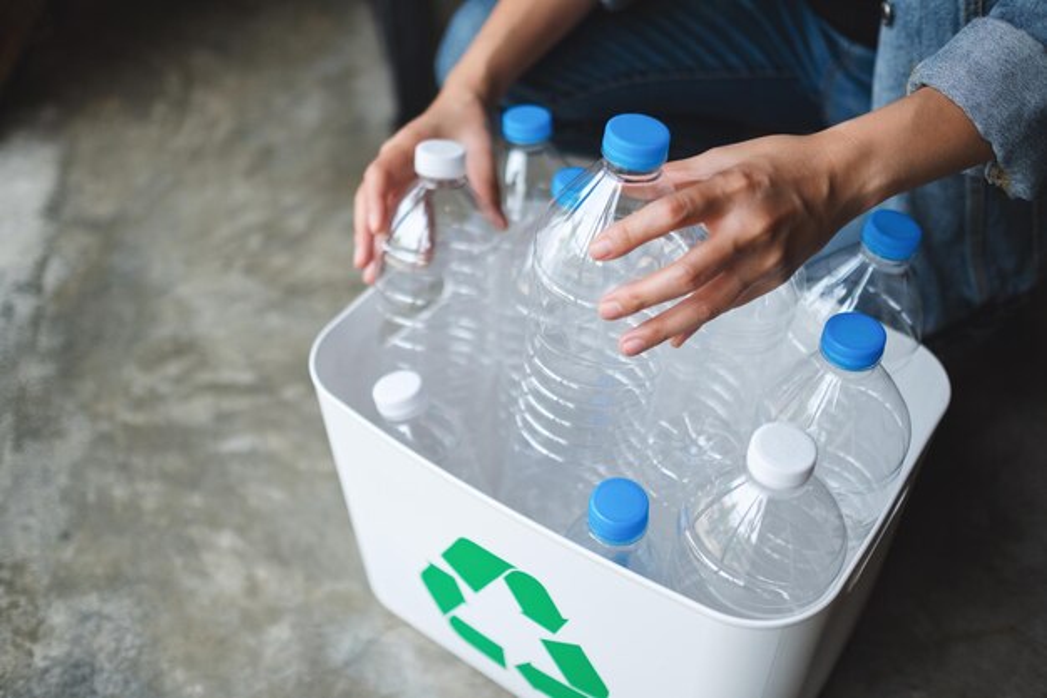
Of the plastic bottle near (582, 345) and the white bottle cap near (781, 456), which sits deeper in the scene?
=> The plastic bottle is farther.
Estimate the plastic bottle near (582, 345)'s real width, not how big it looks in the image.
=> Looks like 0.070 meters.
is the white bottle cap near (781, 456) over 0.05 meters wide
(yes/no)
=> No
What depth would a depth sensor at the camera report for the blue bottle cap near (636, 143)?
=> Estimated at 0.623 meters.
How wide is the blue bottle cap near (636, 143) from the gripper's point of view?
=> I'd say 0.028 meters.
